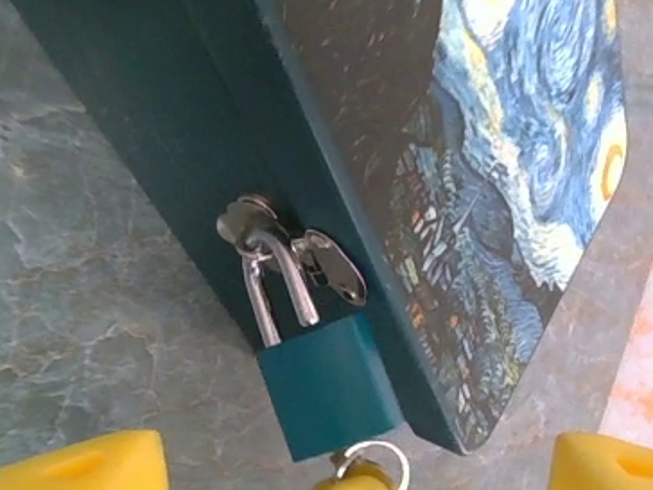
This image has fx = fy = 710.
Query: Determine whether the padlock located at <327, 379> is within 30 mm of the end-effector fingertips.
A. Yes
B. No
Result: B
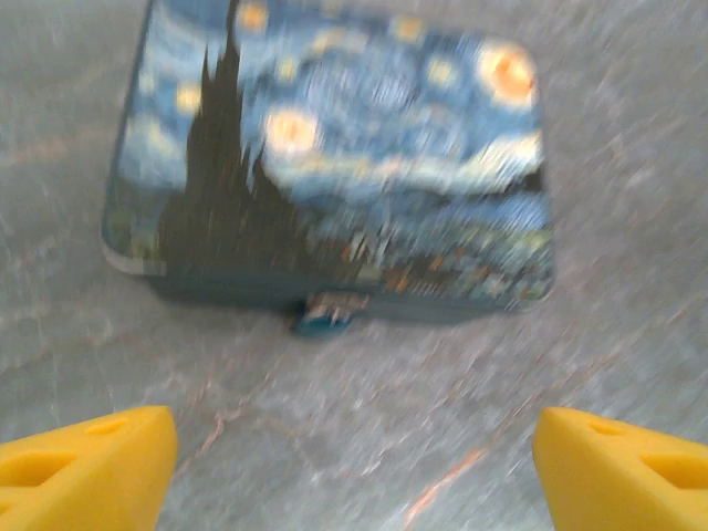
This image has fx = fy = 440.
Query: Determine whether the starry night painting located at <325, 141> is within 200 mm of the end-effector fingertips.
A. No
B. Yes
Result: B
